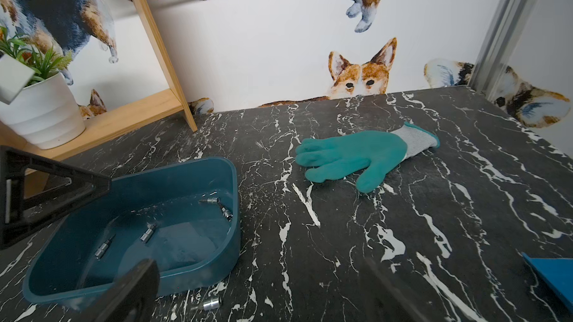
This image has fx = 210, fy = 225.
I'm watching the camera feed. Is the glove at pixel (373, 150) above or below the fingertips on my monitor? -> above
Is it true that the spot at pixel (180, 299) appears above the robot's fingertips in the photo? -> no
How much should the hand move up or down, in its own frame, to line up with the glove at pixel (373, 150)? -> 2.7 inches down
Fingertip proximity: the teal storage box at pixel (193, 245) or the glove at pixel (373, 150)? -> the teal storage box
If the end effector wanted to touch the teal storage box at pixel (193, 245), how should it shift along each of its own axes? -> 3.7 inches left / 6.2 inches down / 5.7 inches forward
